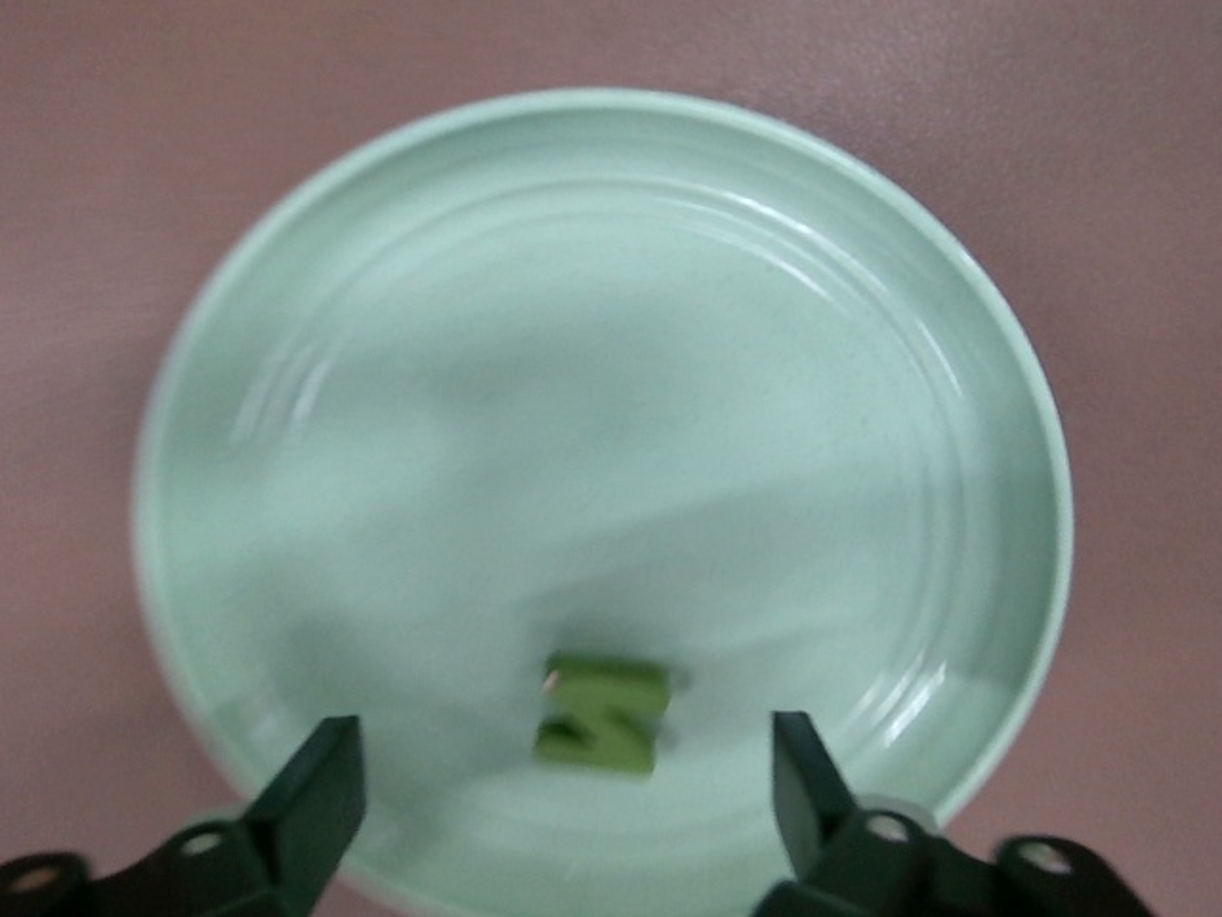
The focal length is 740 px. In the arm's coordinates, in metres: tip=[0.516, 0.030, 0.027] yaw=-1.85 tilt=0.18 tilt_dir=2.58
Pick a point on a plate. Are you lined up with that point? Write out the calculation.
Plate: pixel (617, 373)
Where the gripper would land: (575, 675)
Offset right in the image ≈ 0.011 m
Offset up in the image ≈ 0.076 m
Image right, in the arm's axes = (cos(yaw), sin(yaw)) = (cos(-1.85), sin(-1.85)) = (-0.276, -0.961)
Image up, in the arm's axes = (-sin(yaw), cos(yaw)) = (0.961, -0.276)
Move = offset right × image right + offset up × image up = 0.011 × (-0.276, -0.961) + 0.076 × (0.961, -0.276) = (0.070, -0.032) m
Target = tip + move = (0.516, 0.030) + (0.070, -0.032) = (0.586, -0.002) m
Distance to move = √(0.070² + (-0.032)²) = 0.077 m
Lined up (within 0.02 m)? 0.077 ≥ 0.02, so no
